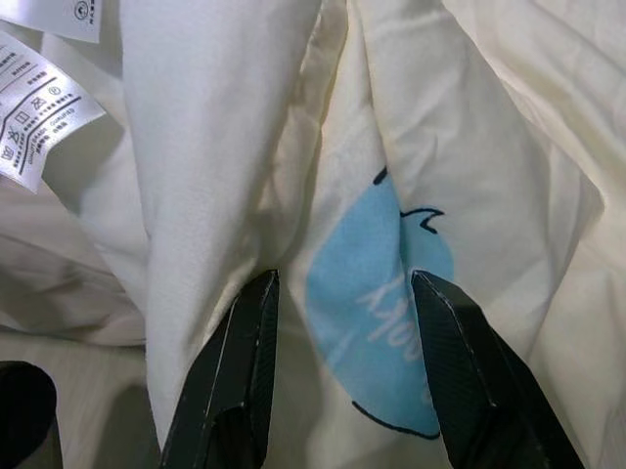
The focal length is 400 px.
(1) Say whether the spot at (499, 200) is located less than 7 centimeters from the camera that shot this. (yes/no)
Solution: no
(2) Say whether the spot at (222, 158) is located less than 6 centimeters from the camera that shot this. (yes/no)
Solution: no
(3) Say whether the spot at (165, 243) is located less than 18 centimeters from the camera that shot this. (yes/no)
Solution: yes
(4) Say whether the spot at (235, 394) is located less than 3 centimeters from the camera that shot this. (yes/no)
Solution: no
